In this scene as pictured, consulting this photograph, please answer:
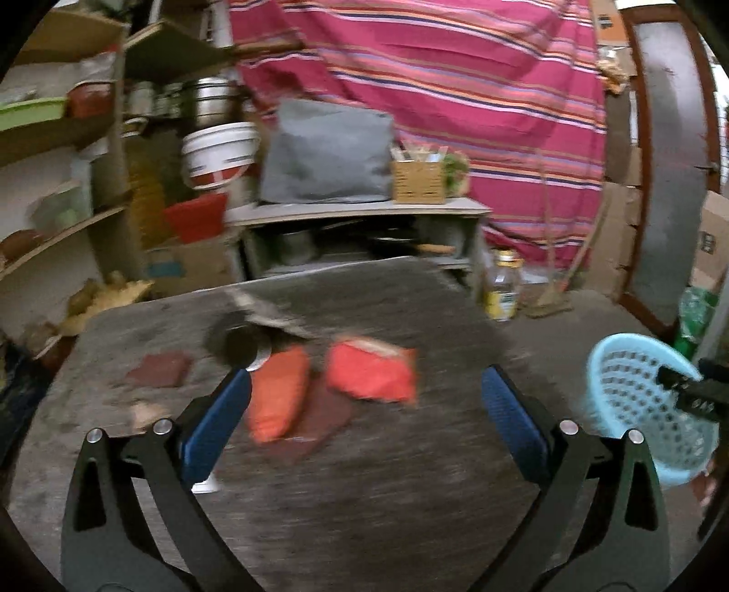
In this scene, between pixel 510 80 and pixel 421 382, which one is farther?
pixel 510 80

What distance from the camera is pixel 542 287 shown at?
1.300 meters

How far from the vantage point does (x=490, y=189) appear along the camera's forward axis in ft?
3.743

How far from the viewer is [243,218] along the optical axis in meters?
0.795

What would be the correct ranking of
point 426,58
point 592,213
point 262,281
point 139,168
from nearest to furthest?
point 262,281, point 139,168, point 426,58, point 592,213

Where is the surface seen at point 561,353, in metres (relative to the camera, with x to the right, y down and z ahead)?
(0.823, 0.263, 0.949)

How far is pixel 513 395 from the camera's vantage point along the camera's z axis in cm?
8.1

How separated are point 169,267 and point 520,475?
942 mm

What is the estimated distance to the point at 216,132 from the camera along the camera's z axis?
780 mm

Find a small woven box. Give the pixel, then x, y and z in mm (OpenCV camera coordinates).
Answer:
[418,181], at (162, -322, 782)

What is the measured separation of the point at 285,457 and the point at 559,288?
1586mm

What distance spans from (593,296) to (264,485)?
72.88 inches

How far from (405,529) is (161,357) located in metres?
0.349

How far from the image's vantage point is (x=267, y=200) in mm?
972

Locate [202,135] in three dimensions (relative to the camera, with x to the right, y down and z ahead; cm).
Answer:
(-57.9, -55.6, 77.1)

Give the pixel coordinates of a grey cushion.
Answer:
[325, 152]

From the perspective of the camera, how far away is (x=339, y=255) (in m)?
1.009

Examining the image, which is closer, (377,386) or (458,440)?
(458,440)

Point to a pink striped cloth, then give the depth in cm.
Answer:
[455, 91], 92.5 cm

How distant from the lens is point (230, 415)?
86 millimetres
